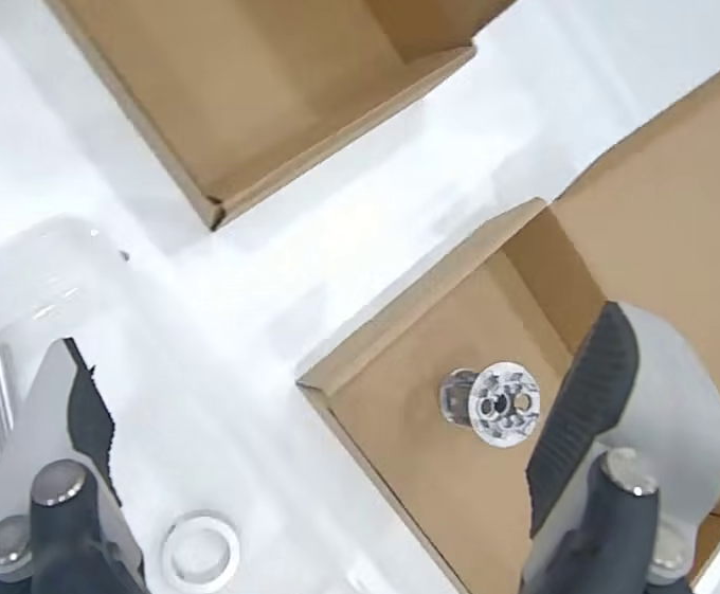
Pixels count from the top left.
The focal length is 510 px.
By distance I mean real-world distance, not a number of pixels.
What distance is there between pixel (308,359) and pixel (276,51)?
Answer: The distance separating pixel (308,359) and pixel (276,51) is roughly 8.8 inches.
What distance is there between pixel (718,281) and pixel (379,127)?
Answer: The distance separating pixel (718,281) and pixel (379,127) is roughly 10.7 inches.
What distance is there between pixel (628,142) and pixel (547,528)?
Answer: The distance separating pixel (628,142) and pixel (547,528) is roughly 12.7 inches.
